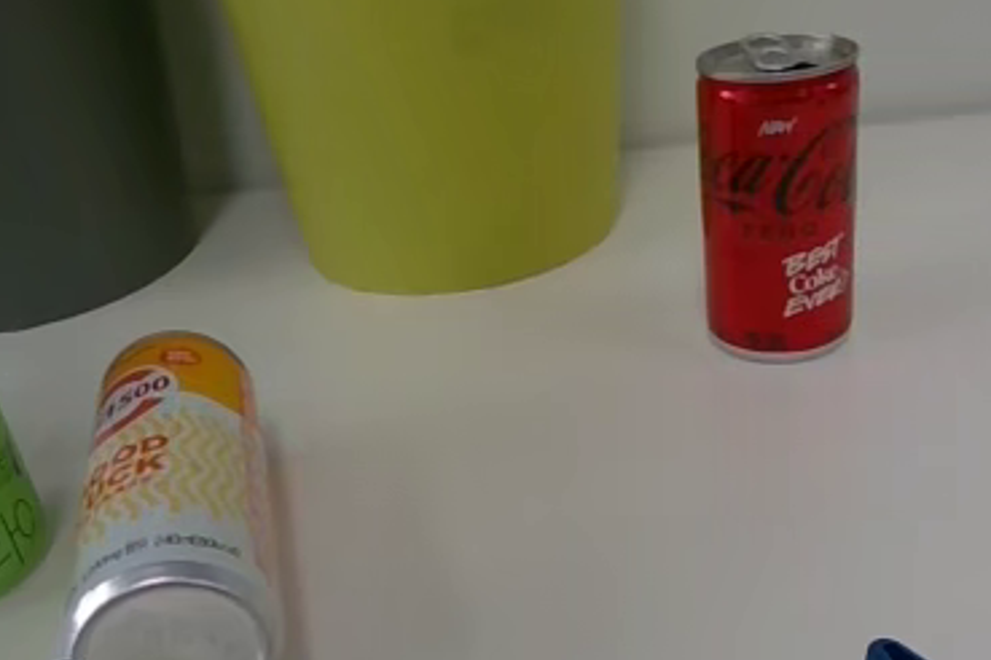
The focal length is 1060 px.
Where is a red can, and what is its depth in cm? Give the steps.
Pixel: (777, 140)
Edge pixels: (778, 36), (778, 358)
Size in the image = 358 - 36 = 322 px
True size ≈ 11.1 cm
Depth = focal length * true size / size in the image = 1060 * 11.1 / 322 = 36.5 cm
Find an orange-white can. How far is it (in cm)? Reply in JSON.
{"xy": [178, 580], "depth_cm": 23.9}
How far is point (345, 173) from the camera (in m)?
0.451
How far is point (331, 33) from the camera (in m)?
0.412
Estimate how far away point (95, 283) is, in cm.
50.8
